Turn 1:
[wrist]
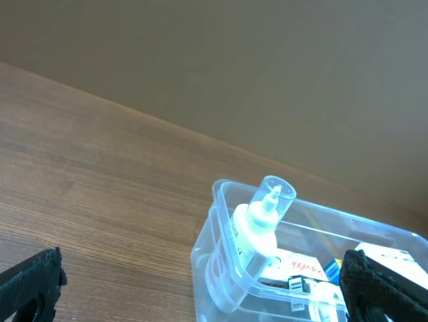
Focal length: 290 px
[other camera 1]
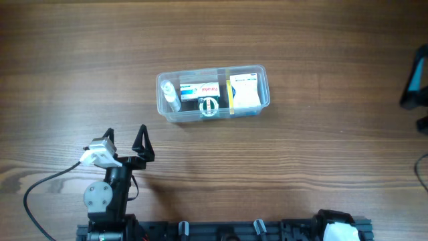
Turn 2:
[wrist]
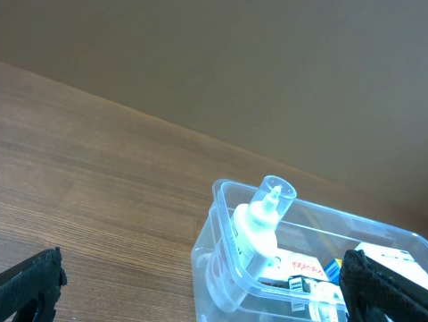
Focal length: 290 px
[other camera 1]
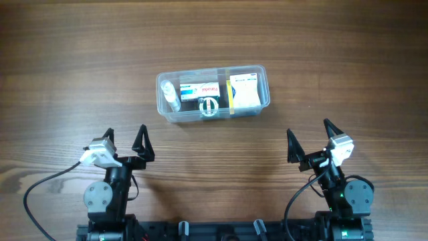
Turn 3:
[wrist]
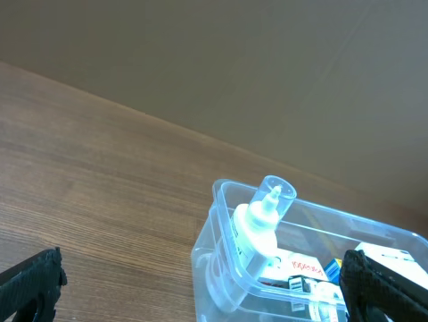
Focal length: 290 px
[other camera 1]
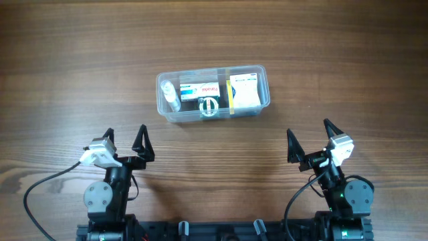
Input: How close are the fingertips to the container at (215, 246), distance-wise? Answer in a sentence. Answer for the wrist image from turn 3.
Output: The gap is 168 mm.
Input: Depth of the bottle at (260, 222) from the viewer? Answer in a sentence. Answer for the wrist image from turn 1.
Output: Its depth is about 241 mm.
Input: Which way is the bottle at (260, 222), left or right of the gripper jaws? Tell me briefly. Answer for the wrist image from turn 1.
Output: Right, that's it.
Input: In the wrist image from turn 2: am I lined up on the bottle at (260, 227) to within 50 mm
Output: no
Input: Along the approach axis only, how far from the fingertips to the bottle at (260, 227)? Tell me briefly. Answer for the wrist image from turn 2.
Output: Around 123 mm forward.
